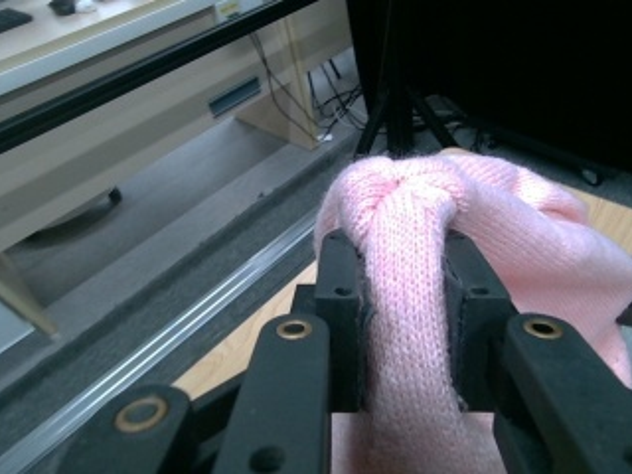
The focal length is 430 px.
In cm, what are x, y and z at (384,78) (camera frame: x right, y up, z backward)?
(23.5, 54.6, -145.6)

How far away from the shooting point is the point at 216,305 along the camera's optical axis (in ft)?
4.35

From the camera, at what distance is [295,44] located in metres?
1.55

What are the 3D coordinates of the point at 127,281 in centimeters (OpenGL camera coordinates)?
(-62.7, -14.9, -148.3)

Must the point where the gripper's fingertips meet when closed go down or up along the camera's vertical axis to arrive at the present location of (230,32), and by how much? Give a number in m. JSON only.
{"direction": "up", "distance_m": 0.488}

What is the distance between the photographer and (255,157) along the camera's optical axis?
1854 millimetres

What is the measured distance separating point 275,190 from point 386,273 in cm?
160.5

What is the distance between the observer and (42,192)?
1212 mm

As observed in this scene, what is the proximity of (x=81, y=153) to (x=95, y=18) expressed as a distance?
351mm

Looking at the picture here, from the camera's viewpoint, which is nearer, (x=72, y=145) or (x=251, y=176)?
(x=72, y=145)

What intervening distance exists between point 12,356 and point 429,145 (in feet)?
5.27

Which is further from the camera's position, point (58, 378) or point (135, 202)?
point (135, 202)

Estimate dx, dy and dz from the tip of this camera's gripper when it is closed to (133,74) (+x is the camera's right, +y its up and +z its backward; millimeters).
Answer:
(-393, 343, -799)

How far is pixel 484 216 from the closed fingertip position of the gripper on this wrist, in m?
0.03

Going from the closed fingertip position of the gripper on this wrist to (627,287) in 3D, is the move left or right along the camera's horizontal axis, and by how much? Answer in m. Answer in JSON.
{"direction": "right", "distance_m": 0.109}

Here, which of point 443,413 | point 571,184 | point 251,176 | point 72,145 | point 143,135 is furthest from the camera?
point 251,176

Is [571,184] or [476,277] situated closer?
[476,277]

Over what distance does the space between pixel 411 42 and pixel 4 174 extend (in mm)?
1242

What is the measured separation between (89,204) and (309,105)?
0.95m

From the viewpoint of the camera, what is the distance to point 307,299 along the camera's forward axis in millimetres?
91

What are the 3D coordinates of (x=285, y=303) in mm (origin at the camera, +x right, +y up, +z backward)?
(-38, -85, -555)

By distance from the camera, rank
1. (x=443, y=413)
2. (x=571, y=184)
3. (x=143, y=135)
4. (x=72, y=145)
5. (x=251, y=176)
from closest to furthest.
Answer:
(x=443, y=413) → (x=72, y=145) → (x=143, y=135) → (x=571, y=184) → (x=251, y=176)

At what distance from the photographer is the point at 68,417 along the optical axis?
117.4 centimetres

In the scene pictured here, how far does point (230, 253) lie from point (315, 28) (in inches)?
34.60

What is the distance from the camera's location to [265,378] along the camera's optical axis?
6.1 cm

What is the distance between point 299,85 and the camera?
5.415ft

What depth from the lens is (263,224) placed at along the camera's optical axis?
1.55 metres
